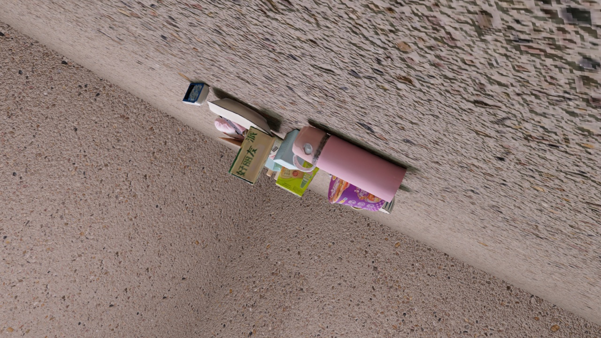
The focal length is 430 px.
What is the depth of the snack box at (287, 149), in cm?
98.9
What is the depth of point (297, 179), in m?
1.126
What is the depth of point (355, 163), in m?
0.736
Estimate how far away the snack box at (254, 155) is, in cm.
102.1
